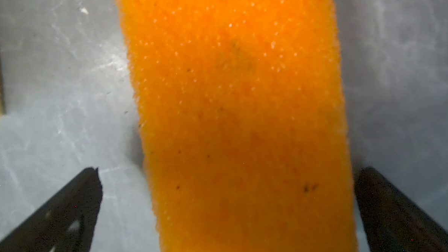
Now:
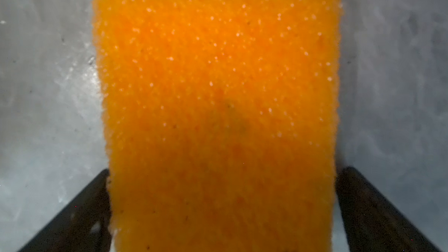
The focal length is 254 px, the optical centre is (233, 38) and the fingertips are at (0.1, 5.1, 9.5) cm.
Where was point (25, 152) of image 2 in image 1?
[31, 88]
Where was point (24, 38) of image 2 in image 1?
out of view
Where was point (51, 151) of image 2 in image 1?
[50, 87]
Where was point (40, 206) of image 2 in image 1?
[44, 137]
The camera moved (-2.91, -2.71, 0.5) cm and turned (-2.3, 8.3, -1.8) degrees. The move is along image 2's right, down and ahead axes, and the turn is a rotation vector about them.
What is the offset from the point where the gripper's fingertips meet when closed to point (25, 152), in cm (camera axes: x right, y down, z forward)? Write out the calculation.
Same point in image 1: (31, 88)
Lens distortion: small
With the camera's turn undone = (31, 88) rotated by (2.3, -8.3, 1.8) degrees = (-37, 76)
Shift in y = 76 - 152 = -76 px
Pixels from centre = 76 - 38 = 38 px
Depth = (focal length * move down - pixels from centre * move ahead) / shift = (254 * (-2.71) - 38 * 0.5) / (-76) = (-688.34 - 19) / (-76) = -707.34 / (-76) = 9.3 cm
Right of the camera ~ -7.6 cm
Down from the camera ~ 3.9 cm
From the fingertips = (right, down, depth) - fingertips = (-7.6, 3.9, 9.3) - (0.1, 5.1, 9.5) = (-7.7, -1.2, -0.2) cm
Would the fingertips close on that exact spot? no
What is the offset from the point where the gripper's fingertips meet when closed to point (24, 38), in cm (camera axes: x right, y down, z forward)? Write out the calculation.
Same point in image 1: out of view, so can't triangulate
Depth by eye ~ 9.2 cm
Right of the camera = (x - centre x) * depth / focal length = (24 - 233) * 9.2 / 254 = -7.6 cm
Down from the camera = (y - centre y) * depth / focal length = (38 - 38) * 9.2 / 254 = 0.0 cm
From the fingertips = (right, down, depth) - fingertips = (-7.6, 0.0, 9.2) - (0.1, 5.1, 9.5) = (-7.7, -5.1, -0.3) cm
Would the fingertips close on that exact spot? no
